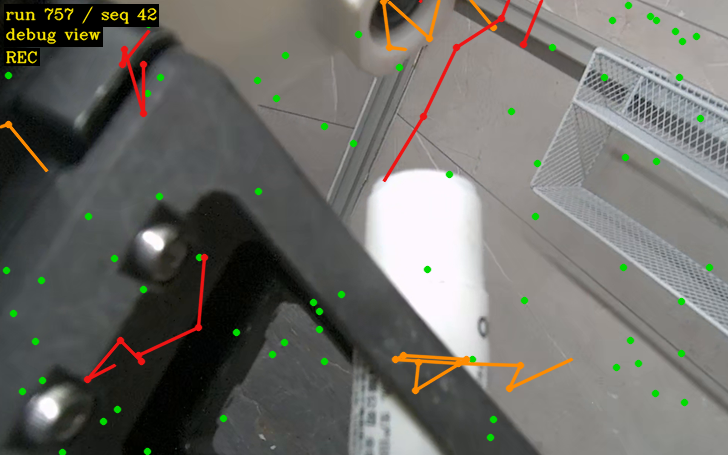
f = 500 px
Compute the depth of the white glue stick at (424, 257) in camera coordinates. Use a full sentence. The white glue stick at (424, 257) lies at roughly 8.1 cm from the camera.
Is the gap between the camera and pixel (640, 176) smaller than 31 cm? No.
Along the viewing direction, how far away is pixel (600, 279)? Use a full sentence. Seen from the camera, pixel (600, 279) lies at a depth of 53.1 cm.
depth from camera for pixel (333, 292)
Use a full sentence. Pixel (333, 292) sits 7.0 cm from the camera.
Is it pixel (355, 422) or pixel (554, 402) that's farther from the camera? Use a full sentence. As for pixel (355, 422) and pixel (554, 402), the farther away is pixel (554, 402).
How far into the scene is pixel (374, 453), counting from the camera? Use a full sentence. Measured from the camera, pixel (374, 453) is 7.1 cm away.
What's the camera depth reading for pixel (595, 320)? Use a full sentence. The scene depth at pixel (595, 320) is 53.2 cm.
